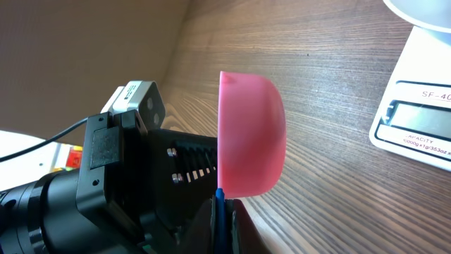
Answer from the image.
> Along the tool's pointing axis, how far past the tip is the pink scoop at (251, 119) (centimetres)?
3.2 centimetres.
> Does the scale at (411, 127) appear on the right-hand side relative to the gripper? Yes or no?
Yes.
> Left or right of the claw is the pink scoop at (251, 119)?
Right.
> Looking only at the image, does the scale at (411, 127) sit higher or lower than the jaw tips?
Higher.
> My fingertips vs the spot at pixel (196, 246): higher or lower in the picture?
Higher.
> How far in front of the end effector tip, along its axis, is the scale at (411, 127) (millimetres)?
102 millimetres.
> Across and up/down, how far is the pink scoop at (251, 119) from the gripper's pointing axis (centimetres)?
Right by 1.4 centimetres; up by 2.8 centimetres.
